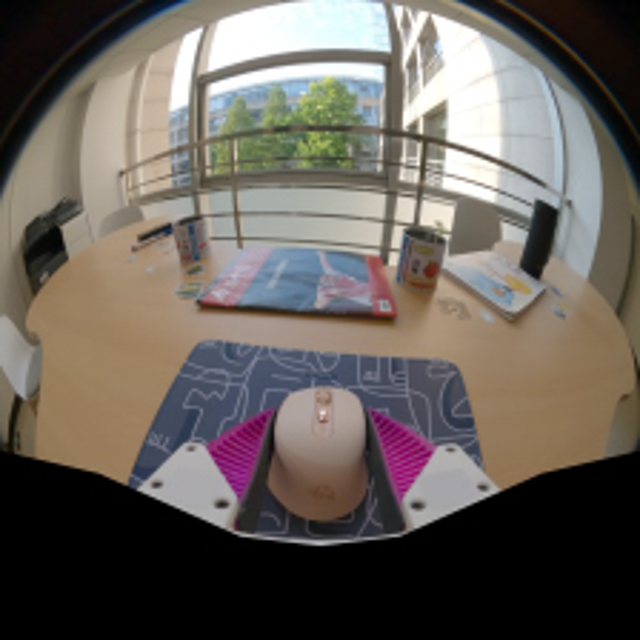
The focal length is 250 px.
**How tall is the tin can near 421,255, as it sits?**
About 3.2 inches

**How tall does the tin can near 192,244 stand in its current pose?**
About 3.2 inches

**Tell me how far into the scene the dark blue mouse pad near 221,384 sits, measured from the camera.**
About 9.1 inches

